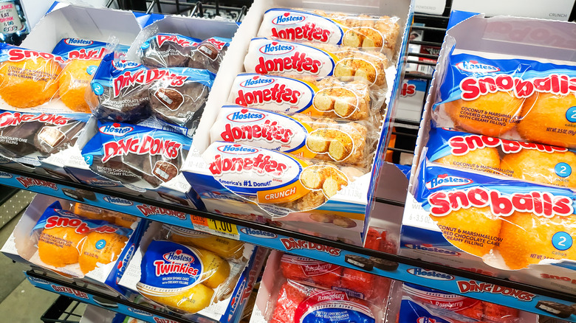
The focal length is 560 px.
* **max dimension of the donettes package @ <308, 96>:** 186mm.
* **the hostess snack cake package @ <297, 135> real-world length:** 184mm.
* **distance camera to the donettes package @ <308, 96>:** 666mm.
* **the hostess snack cake package @ <297, 135> distance from viewpoint:** 631mm.
